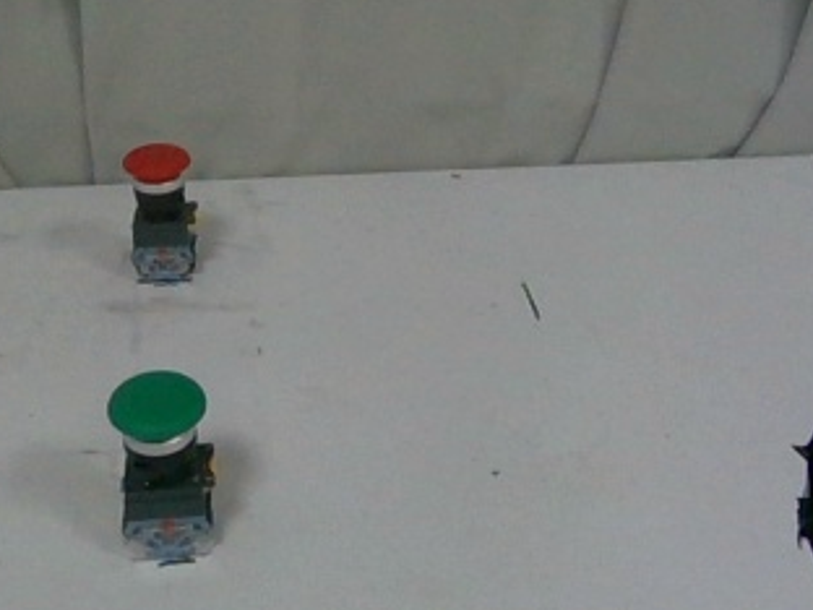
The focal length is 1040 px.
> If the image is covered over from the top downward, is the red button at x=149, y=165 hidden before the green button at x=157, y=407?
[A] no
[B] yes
[B]
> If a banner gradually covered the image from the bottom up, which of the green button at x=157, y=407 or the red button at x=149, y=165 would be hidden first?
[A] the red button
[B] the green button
[B]
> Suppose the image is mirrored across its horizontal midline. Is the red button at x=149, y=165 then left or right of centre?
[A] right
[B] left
[B]
